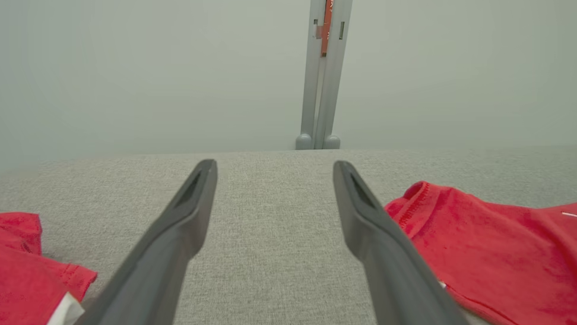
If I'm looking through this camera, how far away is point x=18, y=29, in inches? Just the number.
19.8
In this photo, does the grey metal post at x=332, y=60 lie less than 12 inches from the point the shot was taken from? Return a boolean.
false
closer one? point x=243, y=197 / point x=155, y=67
point x=243, y=197
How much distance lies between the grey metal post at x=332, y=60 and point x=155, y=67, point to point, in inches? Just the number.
14.9
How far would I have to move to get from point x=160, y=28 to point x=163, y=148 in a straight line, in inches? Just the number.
10.8
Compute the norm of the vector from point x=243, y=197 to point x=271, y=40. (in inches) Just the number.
16.7
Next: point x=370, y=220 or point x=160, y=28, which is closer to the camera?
point x=370, y=220
